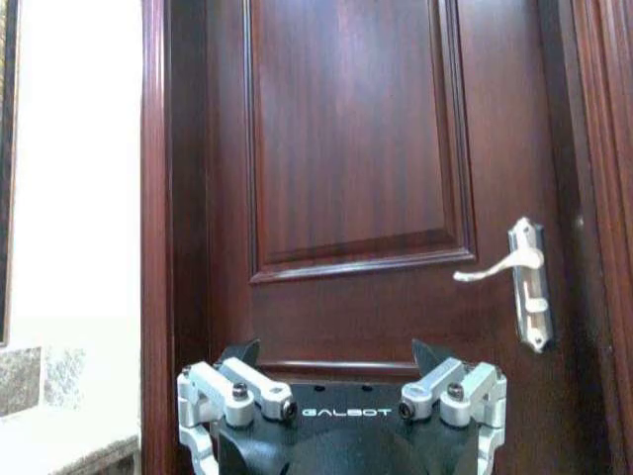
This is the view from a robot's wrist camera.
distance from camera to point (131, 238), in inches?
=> 28.6 in
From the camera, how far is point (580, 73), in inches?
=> 15.4 in
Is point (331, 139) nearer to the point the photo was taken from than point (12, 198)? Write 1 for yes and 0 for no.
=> 1
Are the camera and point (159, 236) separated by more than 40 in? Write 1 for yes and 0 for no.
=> 0
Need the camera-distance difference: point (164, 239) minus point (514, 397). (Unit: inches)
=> 6.8 in
